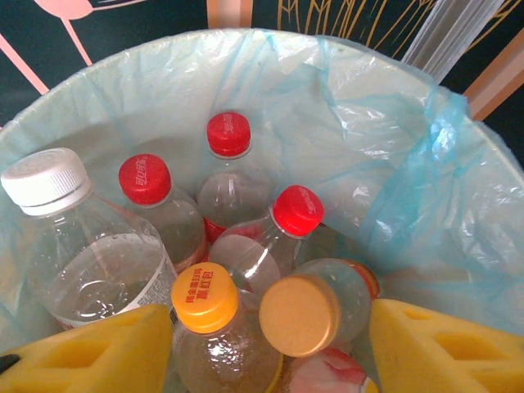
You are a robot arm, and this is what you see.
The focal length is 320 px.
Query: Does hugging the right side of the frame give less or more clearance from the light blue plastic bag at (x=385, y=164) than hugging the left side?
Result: less
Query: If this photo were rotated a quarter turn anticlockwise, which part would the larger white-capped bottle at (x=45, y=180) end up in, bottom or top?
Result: bottom
